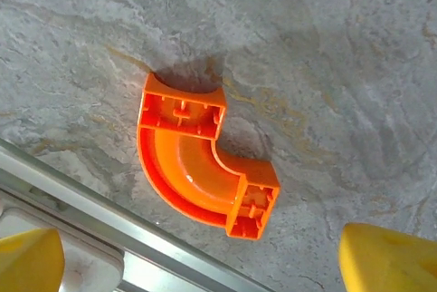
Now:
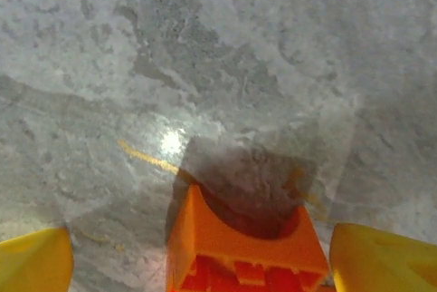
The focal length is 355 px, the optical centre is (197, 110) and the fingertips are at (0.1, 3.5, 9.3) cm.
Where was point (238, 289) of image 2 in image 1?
[176, 126]
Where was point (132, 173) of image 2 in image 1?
[113, 67]
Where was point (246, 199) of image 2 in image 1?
[184, 83]
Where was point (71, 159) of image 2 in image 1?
[78, 58]
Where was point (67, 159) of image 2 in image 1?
[76, 58]
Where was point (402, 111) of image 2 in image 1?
[263, 15]
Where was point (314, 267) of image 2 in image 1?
[218, 104]
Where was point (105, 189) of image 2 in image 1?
[99, 79]
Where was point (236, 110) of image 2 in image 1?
[166, 19]
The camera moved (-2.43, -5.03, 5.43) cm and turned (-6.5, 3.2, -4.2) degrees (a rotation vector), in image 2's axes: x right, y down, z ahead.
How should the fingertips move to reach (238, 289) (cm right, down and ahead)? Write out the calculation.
In image 1: (176, 126)
Lens distortion: small
Corrected for the turn = (176, 126) rotated by (6.5, -3.2, 4.2) degrees = (156, 83)
Parallax in y = 83 - 289 = -206 px
Pixels from centre = 83 - 110 = -27 px
Depth = (focal length * move down - pixels from centre * move ahead) / parallax = (355 * (-5.03) - (-27) * 5.43) / (-206) = (-1785.65 - (-146.61)) / (-206) = -1639.04 / (-206) = 8.0 cm
Right of the camera = (x - centre x) * depth / focal length = (238 - 197) * 8.0 / 355 = 0.9 cm
Down from the camera = (y - centre y) * depth / focal length = (289 - 110) * 8.0 / 355 = 4.0 cm
Offset = (right, down, depth) - fingertips = (0.9, 4.0, 8.0) - (0.1, 3.5, 9.3) = (0.8, 0.5, -1.3) cm
Would the fingertips close on that exact spot? yes
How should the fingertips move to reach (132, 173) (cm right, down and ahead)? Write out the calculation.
In image 1: (113, 67)
Lens distortion: small
Corrected for the turn = (113, 67) rotated by (6.5, -3.2, 4.2) degrees = (95, 17)
Parallax in y = 17 - 173 = -156 px
Pixels from centre = 17 - 110 = -93 px
Depth = (focal length * move down - pixels from centre * move ahead) / parallax = (355 * (-5.03) - (-93) * 5.43) / (-156) = (-1785.65 - (-504.99)) / (-156) = -1280.66 / (-156) = 8.2 cm
Right of the camera = (x - centre x) * depth / focal length = (132 - 197) * 8.2 / 355 = -1.5 cm
Down from the camera = (y - centre y) * depth / focal length = (173 - 110) * 8.2 / 355 = 1.5 cm
Offset = (right, down, depth) - fingertips = (-1.5, 1.5, 8.2) - (0.1, 3.5, 9.3) = (-1.6, -2.0, -1.1) cm
Would the fingertips close on that exact spot? no
